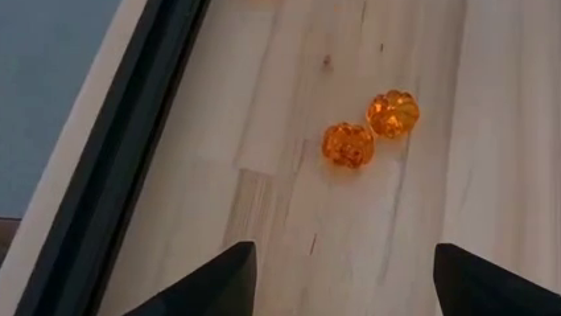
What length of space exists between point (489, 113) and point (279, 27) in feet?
0.370

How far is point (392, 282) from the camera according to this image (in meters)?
0.172

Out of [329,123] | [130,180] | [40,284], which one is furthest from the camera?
[329,123]

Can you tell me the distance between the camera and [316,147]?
195 mm

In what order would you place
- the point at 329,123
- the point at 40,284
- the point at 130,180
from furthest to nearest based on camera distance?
the point at 329,123, the point at 130,180, the point at 40,284

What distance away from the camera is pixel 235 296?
0.083 metres

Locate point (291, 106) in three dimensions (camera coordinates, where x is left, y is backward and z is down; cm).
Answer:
(-0.5, -20.3, -2.4)

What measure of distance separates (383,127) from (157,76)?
0.102 meters

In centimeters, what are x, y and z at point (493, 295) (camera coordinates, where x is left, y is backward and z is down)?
(-3.9, -7.5, 2.5)

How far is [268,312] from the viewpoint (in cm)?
16.6

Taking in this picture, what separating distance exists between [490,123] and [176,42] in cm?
15.3

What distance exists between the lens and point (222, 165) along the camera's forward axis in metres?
0.190

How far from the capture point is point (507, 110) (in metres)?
0.206

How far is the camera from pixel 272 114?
0.201 m

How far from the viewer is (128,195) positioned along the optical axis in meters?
0.180

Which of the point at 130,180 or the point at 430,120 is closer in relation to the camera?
the point at 130,180

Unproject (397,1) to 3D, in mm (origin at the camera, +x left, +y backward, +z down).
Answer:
(-63, -230, -83)

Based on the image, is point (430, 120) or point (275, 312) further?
point (430, 120)

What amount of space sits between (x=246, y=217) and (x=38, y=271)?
0.253 ft

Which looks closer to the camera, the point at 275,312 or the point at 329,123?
the point at 275,312

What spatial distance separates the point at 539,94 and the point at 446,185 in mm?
75

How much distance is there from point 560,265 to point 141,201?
184 millimetres

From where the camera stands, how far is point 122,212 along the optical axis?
0.177 meters
